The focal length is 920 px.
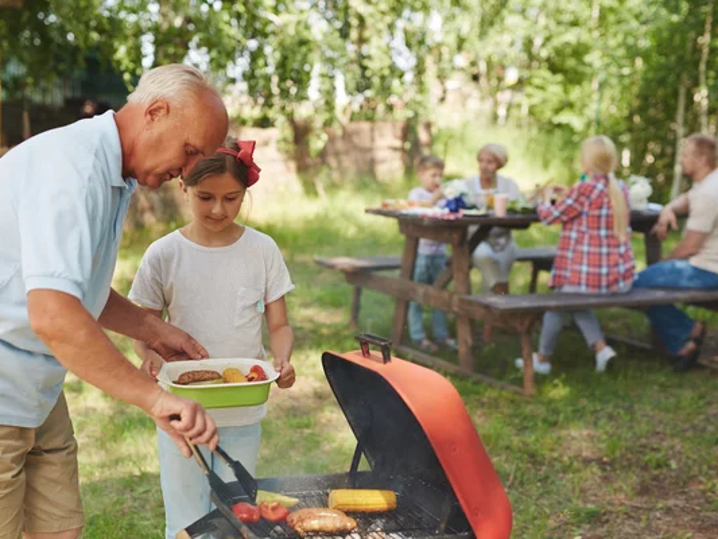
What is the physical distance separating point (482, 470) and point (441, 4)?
13.0 metres

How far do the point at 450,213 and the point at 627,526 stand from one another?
116 inches

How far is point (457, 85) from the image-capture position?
1818 cm

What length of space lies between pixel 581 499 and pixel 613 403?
1560mm

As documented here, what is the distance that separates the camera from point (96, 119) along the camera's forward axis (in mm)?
2091

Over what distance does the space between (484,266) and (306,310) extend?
1.56 metres

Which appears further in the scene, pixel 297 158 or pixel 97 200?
pixel 297 158

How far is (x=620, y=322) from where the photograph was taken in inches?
317

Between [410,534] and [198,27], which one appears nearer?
[410,534]

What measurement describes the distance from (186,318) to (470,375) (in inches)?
143

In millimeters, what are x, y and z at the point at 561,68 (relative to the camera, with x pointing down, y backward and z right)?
(-4077, -18624, 4090)

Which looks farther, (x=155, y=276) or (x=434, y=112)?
(x=434, y=112)

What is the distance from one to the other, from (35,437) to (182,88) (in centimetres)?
102

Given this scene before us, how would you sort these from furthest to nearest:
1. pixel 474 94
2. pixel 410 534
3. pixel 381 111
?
pixel 474 94
pixel 381 111
pixel 410 534

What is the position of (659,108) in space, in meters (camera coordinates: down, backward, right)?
(-2.50, -14.33, 4.67)

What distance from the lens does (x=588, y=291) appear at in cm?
639

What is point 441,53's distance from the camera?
582 inches

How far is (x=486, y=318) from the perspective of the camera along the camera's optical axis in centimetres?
609

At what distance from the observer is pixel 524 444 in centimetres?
499

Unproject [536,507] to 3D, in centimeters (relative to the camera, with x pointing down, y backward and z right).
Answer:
(109, -420, 81)

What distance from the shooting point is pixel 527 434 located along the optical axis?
5183 mm

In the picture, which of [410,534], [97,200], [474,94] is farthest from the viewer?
[474,94]

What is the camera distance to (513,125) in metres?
17.3
